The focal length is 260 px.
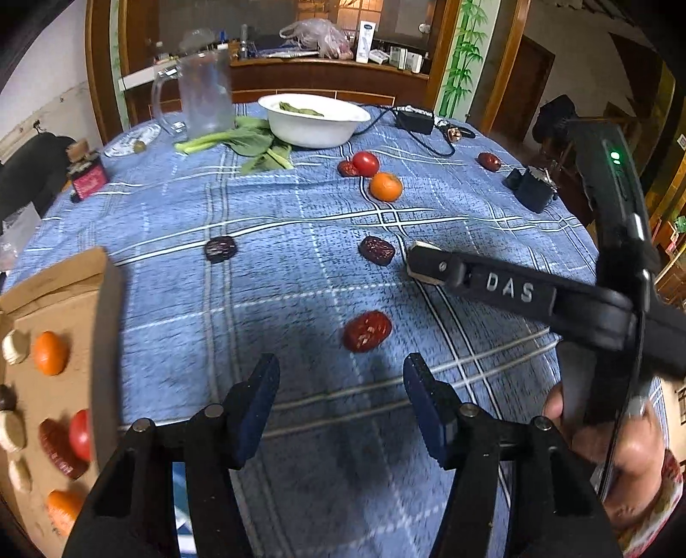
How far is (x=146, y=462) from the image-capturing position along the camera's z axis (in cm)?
4.6

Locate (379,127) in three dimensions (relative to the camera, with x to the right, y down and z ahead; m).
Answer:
(0.065, -0.284, 0.398)

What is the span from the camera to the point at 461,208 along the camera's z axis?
275 millimetres

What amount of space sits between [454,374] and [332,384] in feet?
0.263

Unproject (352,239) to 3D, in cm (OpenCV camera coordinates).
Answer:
(0.8, -4.1, 21.6)

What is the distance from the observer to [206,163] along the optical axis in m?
0.273

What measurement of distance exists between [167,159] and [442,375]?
0.412 meters

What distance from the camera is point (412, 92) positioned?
0.693m

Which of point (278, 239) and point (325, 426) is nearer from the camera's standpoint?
point (325, 426)

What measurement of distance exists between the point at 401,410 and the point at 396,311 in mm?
69

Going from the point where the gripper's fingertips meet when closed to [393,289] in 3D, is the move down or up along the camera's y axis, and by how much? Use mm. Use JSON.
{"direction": "up", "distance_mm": 35}

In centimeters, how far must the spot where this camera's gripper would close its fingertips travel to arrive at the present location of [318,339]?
3.4

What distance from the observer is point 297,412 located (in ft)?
0.437

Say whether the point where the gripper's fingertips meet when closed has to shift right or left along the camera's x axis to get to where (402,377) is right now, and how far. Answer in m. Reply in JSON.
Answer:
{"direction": "right", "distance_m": 0.037}

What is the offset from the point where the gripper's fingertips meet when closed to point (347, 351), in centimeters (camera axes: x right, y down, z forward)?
(0.4, 0.4, 2.9)

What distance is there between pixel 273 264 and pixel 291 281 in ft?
0.076

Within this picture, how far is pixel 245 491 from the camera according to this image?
10.1 cm

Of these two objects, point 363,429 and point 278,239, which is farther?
point 278,239

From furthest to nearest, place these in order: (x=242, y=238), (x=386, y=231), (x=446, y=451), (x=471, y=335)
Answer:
(x=386, y=231), (x=242, y=238), (x=471, y=335), (x=446, y=451)

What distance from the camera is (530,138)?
3.033 meters

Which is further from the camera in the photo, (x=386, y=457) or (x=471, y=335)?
(x=471, y=335)

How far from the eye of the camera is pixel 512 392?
150mm

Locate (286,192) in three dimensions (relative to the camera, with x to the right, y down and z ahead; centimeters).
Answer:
(-5.4, -9.5, 24.3)

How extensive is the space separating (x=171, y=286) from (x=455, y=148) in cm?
48.2

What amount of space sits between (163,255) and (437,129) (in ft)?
1.746

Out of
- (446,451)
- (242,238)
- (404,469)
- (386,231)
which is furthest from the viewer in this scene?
(386,231)

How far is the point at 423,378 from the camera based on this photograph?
0.091m
